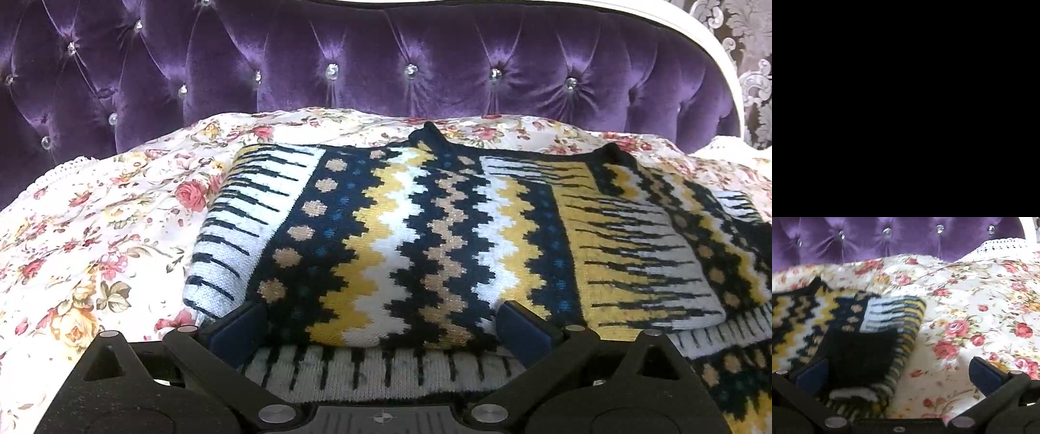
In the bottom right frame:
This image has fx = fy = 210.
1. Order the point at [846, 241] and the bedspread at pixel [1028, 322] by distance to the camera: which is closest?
the bedspread at pixel [1028, 322]
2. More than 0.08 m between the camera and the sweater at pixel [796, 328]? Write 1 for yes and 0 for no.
1
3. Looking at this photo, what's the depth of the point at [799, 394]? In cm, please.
7.0 cm
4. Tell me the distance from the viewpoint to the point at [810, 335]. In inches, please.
7.3 in
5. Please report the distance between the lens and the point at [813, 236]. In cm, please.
34.6 cm
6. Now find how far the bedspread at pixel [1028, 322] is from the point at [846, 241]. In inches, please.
12.4 in
